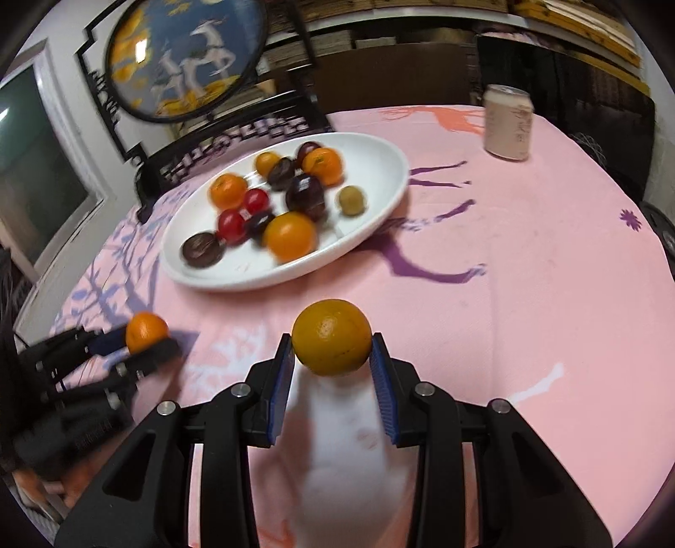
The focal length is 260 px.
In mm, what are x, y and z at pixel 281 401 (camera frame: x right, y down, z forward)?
(-19, 44, 82)

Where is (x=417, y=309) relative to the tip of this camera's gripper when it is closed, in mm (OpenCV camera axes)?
(51, -16, 26)

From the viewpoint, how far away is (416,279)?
16.9cm

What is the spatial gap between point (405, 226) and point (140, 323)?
0.215 metres

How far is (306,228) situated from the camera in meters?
0.177

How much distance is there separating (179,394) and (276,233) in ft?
0.454

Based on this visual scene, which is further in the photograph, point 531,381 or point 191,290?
point 191,290

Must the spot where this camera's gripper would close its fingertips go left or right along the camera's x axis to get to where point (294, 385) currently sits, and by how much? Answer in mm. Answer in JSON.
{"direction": "left", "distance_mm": 24}

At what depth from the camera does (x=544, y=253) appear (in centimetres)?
15.0

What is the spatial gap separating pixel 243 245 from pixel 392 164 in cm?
15.8

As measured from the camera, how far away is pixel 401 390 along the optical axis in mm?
77

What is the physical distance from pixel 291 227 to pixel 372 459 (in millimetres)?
151

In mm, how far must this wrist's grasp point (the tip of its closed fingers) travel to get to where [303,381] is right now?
33

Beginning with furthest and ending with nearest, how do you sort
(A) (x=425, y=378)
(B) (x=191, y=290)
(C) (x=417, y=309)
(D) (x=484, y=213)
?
(B) (x=191, y=290) → (D) (x=484, y=213) → (C) (x=417, y=309) → (A) (x=425, y=378)

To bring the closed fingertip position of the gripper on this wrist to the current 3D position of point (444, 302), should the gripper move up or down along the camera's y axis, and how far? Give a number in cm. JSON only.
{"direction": "up", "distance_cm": 2.0}

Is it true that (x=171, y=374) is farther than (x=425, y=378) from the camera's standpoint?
Yes

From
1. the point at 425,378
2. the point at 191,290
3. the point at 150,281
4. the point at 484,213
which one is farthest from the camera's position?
the point at 150,281

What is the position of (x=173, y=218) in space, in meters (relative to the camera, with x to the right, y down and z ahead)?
(-0.186, -0.066, 0.254)

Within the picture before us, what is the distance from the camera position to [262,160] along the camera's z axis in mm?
289

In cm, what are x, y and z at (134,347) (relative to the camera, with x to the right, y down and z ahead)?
(-13.9, 5.1, 13.7)

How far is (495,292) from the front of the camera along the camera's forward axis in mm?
145

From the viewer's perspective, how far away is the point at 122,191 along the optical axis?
954 millimetres

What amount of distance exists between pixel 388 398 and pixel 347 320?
0.040m

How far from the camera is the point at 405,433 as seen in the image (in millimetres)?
61

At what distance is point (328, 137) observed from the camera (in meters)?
0.300

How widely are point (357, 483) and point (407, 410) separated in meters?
0.068

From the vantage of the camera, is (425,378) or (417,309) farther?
(417,309)
